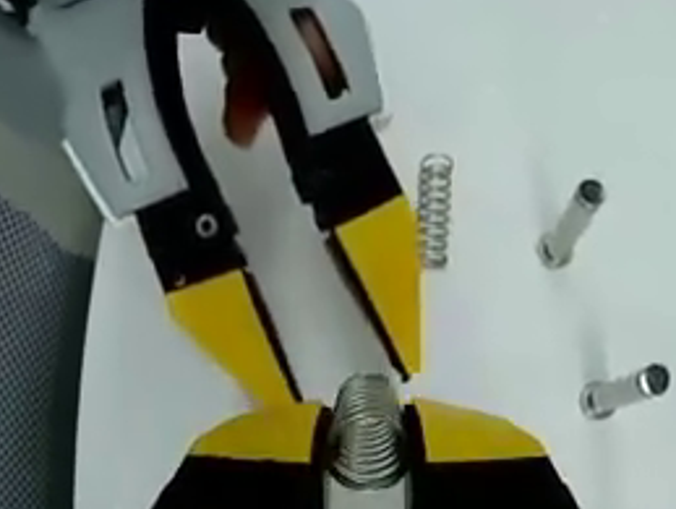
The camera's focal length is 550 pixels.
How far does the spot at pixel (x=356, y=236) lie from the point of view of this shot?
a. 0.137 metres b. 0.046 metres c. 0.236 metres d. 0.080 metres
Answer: a
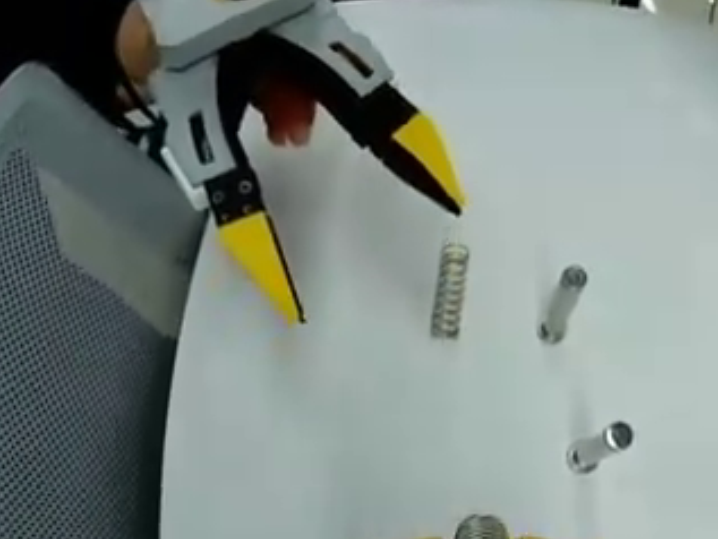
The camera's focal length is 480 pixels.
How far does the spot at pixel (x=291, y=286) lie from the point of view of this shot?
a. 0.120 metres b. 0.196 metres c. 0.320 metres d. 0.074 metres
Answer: b
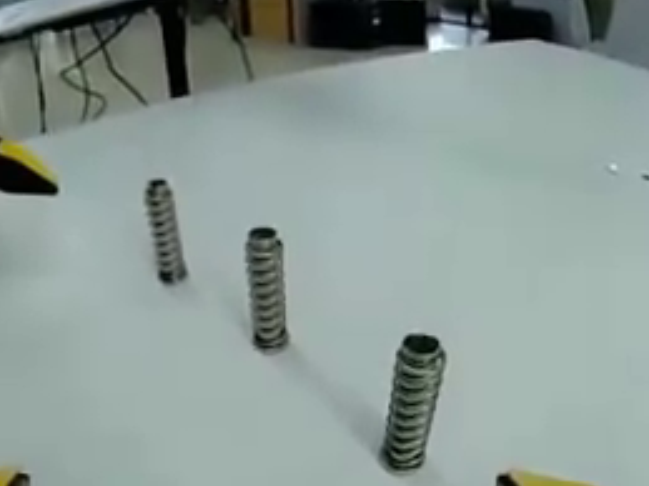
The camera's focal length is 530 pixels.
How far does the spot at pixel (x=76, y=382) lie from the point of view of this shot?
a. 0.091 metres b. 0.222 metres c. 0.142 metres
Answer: b
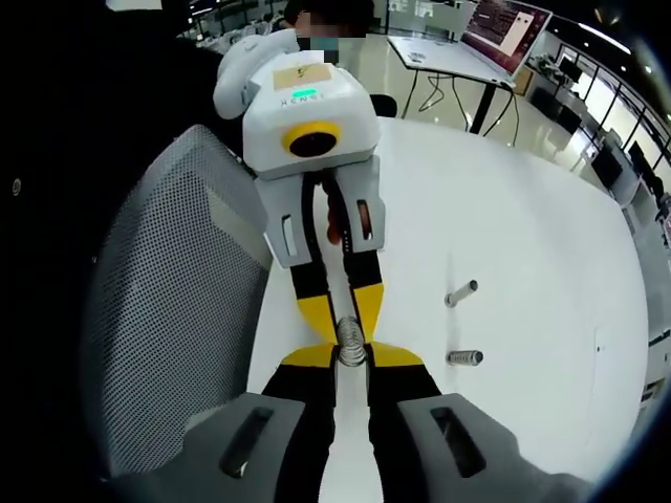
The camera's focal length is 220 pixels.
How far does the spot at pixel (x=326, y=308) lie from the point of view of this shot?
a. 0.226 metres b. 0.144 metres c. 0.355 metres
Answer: b
